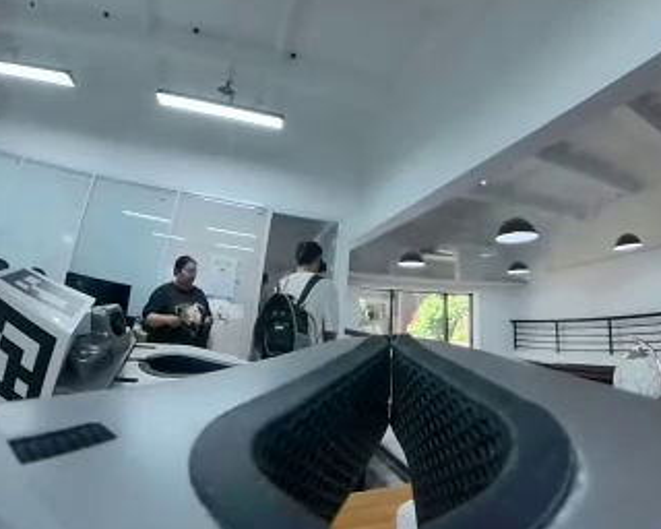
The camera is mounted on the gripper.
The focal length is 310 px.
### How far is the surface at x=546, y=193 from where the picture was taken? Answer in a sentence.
From the lens, the surface at x=546, y=193 is about 5.15 m away.

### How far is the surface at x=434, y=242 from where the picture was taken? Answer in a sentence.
From the lens, the surface at x=434, y=242 is about 6.93 m away.

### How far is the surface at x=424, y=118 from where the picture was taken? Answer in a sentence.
From the lens, the surface at x=424, y=118 is about 2.52 m away.

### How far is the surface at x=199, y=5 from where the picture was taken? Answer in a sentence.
From the lens, the surface at x=199, y=5 is about 2.33 m away.

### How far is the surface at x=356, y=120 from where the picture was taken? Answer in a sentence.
From the lens, the surface at x=356, y=120 is about 3.84 m away.

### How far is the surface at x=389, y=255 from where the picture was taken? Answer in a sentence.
From the lens, the surface at x=389, y=255 is about 7.53 m away.

